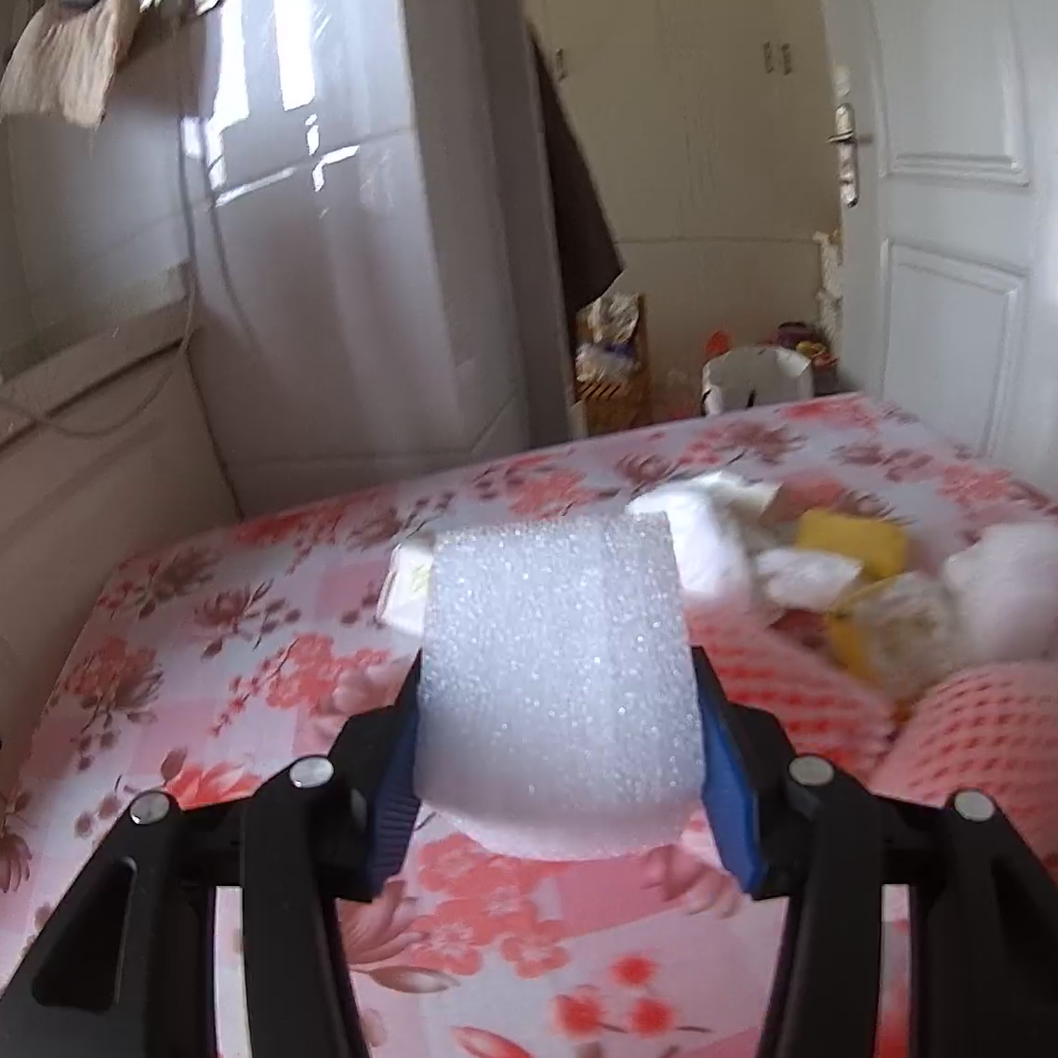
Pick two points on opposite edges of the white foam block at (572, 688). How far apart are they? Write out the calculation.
Actual size ≈ 5.0 cm
Edges: (420, 699), (693, 681)
Size in the image = √((693 - 420)² + (699 - 681)²) = 274 px
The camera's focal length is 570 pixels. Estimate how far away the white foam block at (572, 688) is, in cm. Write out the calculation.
Distance = focal length × actual size / size in the image = 570 × 5.0 / 274 = 10.4 cm
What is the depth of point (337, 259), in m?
0.45
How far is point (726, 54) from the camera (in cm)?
152.2
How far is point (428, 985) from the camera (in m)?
0.15
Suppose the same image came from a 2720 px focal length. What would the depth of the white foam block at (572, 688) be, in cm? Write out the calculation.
Distance = focal length × actual size / size in the image = 2720 × 5.0 / 274 = 49.6 cm
